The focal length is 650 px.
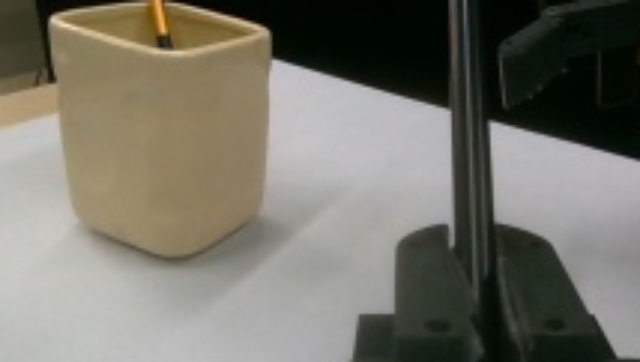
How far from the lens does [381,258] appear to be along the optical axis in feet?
1.206

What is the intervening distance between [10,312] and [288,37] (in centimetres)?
90.5

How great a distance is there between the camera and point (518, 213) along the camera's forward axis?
0.434 metres

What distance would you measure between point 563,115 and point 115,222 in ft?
2.232

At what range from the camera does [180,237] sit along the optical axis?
1.107 ft

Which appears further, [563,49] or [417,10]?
[417,10]

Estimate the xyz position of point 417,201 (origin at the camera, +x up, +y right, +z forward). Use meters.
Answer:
(-0.014, 0.066, 0.435)

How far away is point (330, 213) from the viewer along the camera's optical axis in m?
0.409

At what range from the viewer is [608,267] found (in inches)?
14.92

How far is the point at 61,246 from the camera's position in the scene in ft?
1.154

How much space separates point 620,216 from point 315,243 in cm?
22.9

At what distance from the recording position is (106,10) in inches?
13.88

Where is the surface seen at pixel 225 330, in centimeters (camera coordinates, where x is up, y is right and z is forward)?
(-6.9, -4.2, 30.0)

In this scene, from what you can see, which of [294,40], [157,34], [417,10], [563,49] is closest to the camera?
[563,49]

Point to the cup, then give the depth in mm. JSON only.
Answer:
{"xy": [162, 130], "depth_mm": 311}

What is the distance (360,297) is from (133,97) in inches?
5.62

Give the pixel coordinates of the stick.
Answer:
(462, 61)

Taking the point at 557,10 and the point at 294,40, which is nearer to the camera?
the point at 557,10

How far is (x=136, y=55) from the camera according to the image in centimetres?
30.0
